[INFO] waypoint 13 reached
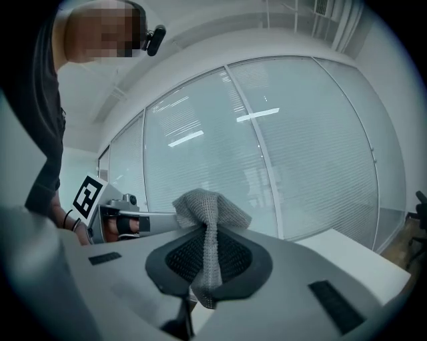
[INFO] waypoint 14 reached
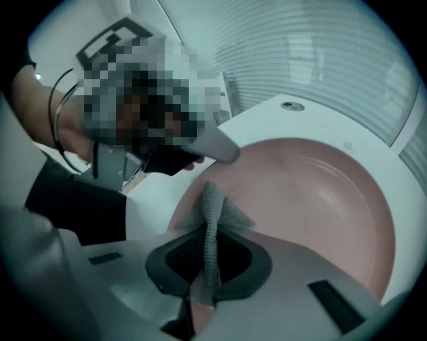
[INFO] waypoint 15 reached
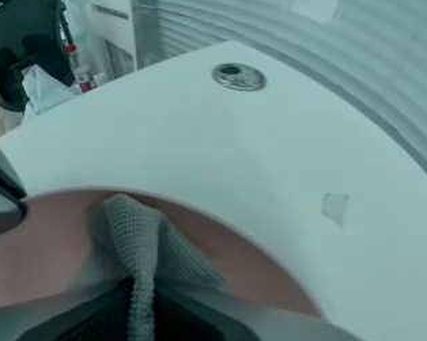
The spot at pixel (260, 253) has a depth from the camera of 10.0 cm.
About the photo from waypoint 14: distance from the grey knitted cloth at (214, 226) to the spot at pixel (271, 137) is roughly 17.8 cm
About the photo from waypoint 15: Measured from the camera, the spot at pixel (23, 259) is 9.1 cm away.
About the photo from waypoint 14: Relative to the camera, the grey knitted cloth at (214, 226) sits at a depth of 9.5 cm.
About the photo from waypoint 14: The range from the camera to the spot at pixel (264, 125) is 19.4 cm.
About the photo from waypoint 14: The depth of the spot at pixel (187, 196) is 12.3 cm.
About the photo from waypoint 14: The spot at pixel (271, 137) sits 16.9 cm from the camera.
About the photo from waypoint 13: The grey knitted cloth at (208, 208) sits 10.0 cm from the camera.
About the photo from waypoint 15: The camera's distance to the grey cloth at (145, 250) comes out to 9.6 cm.
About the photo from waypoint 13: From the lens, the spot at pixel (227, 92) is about 70.4 cm away.
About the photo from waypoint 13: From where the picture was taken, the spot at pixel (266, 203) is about 56.4 cm away.
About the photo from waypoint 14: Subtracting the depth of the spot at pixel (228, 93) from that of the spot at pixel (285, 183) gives -35.3 cm.
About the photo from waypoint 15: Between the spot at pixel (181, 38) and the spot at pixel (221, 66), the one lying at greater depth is the spot at pixel (181, 38).
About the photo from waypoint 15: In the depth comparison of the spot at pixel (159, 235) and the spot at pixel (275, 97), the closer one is the spot at pixel (159, 235).
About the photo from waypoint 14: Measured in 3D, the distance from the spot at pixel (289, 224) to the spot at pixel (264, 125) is 19.2 cm.
